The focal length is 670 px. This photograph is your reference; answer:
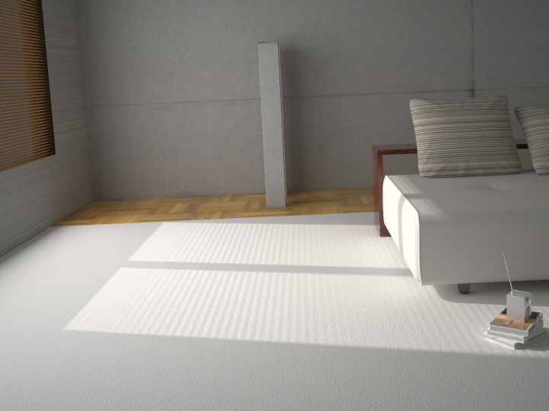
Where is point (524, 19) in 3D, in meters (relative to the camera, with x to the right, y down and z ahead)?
(2.85, -2.12, 7.41)

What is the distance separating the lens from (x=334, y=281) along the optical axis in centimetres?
442

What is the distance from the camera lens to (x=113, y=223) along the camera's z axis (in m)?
6.66

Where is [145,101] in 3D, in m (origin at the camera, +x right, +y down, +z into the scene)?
(-1.47, -1.19, 7.77)

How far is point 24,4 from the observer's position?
249 inches

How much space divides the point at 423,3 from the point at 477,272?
14.6 ft

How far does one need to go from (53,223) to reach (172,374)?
13.0ft

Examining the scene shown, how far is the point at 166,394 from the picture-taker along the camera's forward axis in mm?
3003

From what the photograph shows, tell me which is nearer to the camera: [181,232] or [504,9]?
[181,232]

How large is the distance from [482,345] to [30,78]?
5.30 meters

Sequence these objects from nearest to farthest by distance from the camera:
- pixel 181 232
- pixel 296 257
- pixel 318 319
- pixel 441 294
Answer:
pixel 318 319 → pixel 441 294 → pixel 296 257 → pixel 181 232

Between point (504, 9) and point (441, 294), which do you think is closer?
point (441, 294)

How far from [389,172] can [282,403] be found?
528 cm

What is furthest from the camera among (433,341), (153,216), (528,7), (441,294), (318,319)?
(528,7)

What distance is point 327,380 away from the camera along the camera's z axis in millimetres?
3021

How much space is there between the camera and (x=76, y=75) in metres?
7.50

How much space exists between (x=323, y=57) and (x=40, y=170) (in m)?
3.27

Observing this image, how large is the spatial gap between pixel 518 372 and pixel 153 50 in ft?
19.2

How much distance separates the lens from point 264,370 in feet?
10.4

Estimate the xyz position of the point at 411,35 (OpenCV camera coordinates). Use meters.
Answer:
(1.56, -1.94, 7.50)

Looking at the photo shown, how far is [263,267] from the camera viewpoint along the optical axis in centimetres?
484

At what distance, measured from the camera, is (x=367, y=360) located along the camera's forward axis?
10.5 feet
